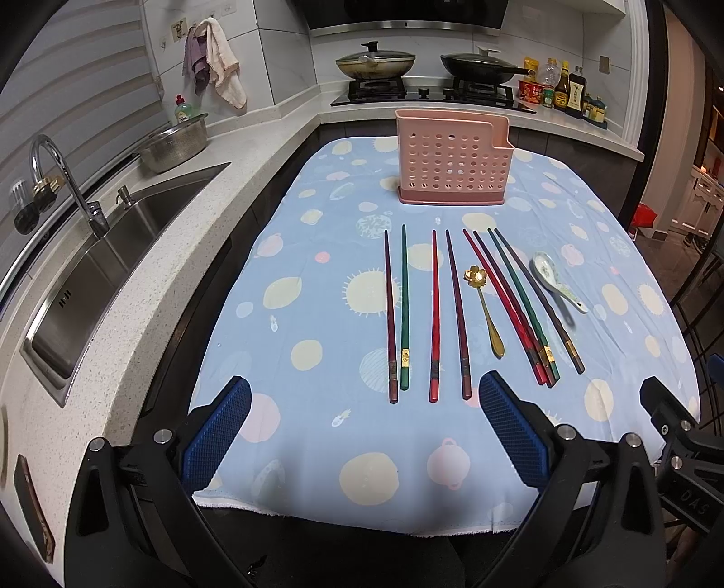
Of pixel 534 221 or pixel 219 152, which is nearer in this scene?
pixel 534 221

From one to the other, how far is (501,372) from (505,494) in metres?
0.116

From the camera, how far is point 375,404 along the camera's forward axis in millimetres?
229

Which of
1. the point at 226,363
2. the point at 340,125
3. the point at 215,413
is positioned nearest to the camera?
the point at 215,413

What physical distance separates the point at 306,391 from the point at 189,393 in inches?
6.55

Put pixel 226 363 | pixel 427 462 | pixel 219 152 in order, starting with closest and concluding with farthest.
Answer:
pixel 427 462, pixel 226 363, pixel 219 152

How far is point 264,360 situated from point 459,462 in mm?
207

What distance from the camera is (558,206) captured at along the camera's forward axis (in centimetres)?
40.7

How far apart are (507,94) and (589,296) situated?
3.190ft

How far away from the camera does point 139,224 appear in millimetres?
565

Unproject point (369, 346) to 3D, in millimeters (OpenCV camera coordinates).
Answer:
(7, 52, 268)

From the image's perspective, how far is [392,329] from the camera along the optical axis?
0.275m

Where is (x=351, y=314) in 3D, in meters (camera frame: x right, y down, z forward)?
(-0.011, 0.023, 0.296)

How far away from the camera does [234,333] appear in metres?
0.292

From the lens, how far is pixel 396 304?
0.299 m

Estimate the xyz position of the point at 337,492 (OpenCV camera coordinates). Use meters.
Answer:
(-0.020, 0.158, 0.179)

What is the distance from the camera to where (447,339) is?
26.4cm

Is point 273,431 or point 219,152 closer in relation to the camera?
point 273,431

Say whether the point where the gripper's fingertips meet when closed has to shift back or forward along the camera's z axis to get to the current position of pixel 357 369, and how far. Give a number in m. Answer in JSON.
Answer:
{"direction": "forward", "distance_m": 0.122}

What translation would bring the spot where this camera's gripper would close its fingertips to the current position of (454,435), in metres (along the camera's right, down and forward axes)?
(0.077, 0.083, 0.070)

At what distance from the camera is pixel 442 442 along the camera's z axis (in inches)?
7.81

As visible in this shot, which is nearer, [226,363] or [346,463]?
[346,463]

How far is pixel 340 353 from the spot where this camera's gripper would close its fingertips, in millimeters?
138

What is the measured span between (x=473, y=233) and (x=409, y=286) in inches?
5.47

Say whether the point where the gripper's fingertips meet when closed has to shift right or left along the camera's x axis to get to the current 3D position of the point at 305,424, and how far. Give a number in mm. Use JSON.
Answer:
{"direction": "left", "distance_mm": 50}

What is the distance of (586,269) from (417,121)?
0.316 meters

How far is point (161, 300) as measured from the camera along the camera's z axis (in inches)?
10.03
